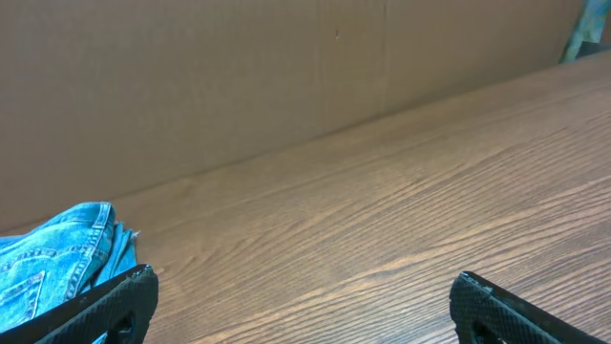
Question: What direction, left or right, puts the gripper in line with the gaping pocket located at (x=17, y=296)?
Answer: left

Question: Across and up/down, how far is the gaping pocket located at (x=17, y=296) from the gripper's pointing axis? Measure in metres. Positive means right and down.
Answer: [-0.293, 0.179]

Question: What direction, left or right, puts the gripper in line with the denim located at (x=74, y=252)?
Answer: left

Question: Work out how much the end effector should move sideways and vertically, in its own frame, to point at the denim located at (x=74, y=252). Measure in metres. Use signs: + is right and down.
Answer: [-0.257, 0.158]

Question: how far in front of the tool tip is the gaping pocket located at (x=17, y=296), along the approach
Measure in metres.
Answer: 0.154

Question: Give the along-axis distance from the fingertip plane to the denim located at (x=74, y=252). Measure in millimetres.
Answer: 196

